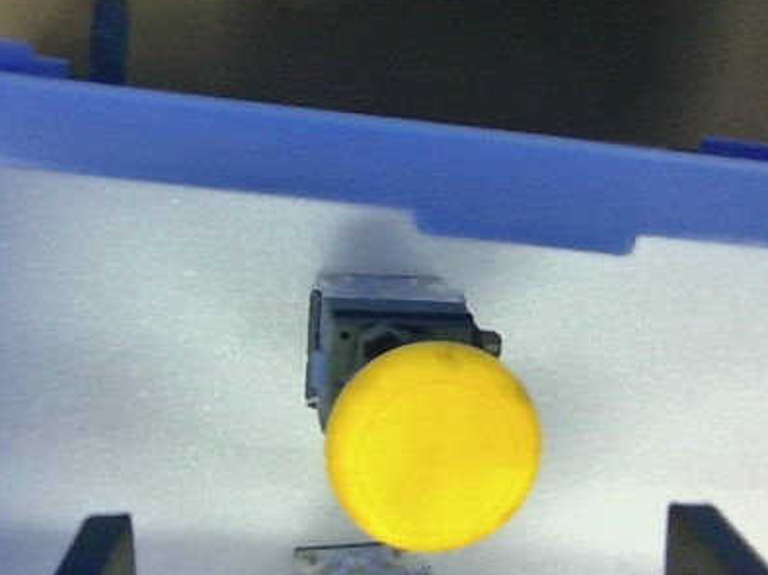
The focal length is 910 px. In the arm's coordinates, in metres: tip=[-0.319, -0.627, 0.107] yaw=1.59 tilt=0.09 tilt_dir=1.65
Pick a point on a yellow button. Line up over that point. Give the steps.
Yellow button: pixel (433, 429)
Going straight down, the gripper lands at: (393, 531)
Offset right in the image ~ 0.007 m
Offset up in the image ~ 0.018 m
Image right, in the arm's axes = (cos(yaw), sin(yaw)) = (cos(1.59), sin(1.59)) = (-0.019, 1.000)
Image up, in the arm's axes = (-sin(yaw), cos(yaw)) = (-1.000, -0.019)
Move = offset right * image right + offset up * image up = 0.007 * (-0.019, 1.000) + 0.018 * (-1.000, -0.019) = (-0.018, 0.007) m
New position = tip + move = (-0.319, -0.627) + (-0.018, 0.007) = (-0.337, -0.620) m
Distance to move = sqrt((-0.018)**2 + 0.007**2) = 0.019 m
Lined up already (within 0.02 m)? 0.019 < 0.02, so yes
